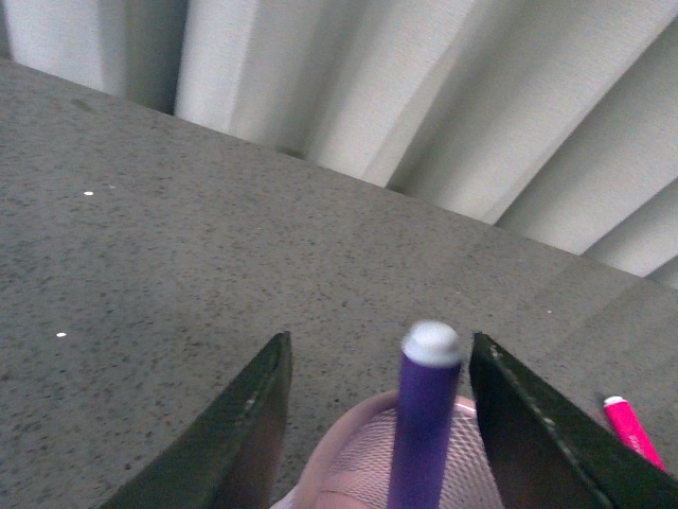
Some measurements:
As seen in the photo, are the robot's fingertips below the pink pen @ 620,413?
No
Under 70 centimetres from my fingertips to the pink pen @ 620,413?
Yes
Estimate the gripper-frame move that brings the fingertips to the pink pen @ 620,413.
Right: 19.9 centimetres / down: 18.3 centimetres / forward: 13.4 centimetres
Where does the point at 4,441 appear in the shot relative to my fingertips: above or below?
Below
